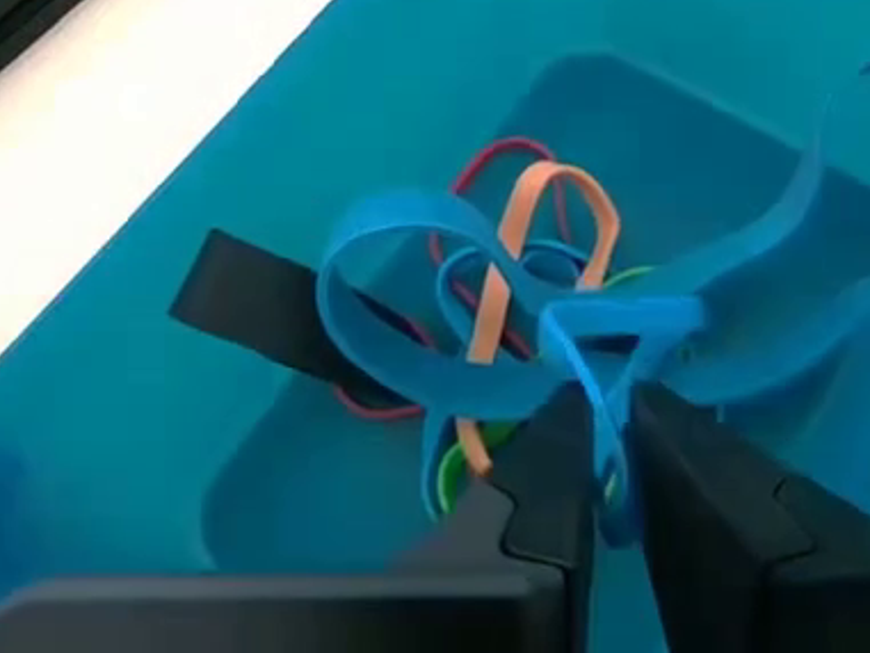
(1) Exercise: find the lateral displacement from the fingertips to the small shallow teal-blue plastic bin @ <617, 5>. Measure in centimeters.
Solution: right by 1.1 cm
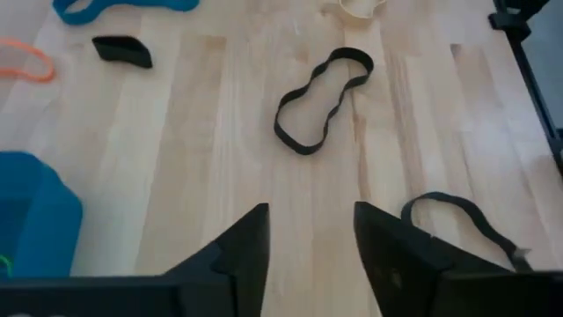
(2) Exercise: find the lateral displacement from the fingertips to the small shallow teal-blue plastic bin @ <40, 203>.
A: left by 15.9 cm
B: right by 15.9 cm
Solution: A
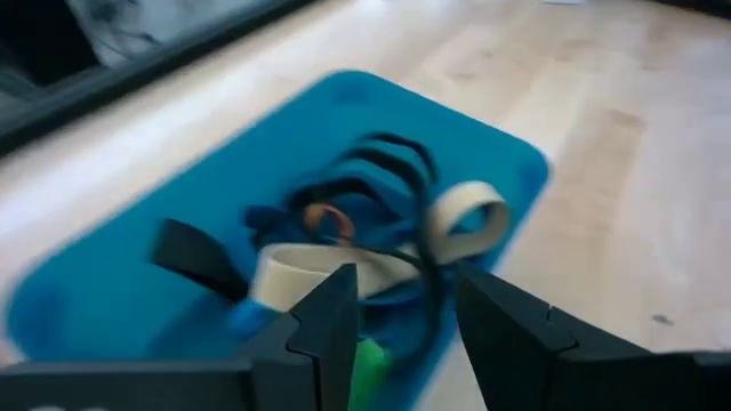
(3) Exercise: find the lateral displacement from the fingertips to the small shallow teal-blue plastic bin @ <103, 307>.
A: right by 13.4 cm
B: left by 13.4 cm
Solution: B
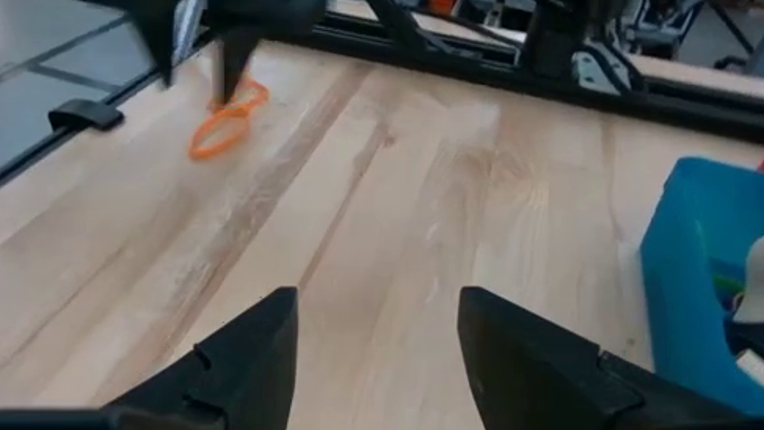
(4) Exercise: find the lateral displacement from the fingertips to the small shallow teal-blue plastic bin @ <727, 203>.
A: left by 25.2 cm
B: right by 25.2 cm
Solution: B
